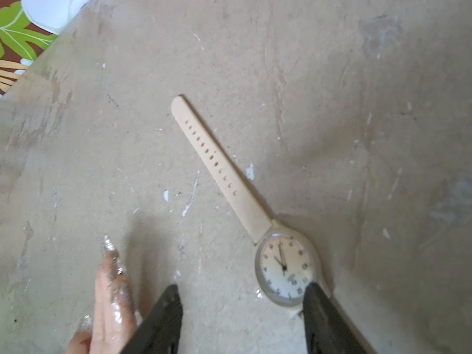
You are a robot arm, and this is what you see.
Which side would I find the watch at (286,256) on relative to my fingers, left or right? Going by the photo, right.
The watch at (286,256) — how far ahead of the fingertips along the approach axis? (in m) Still 0.028 metres.
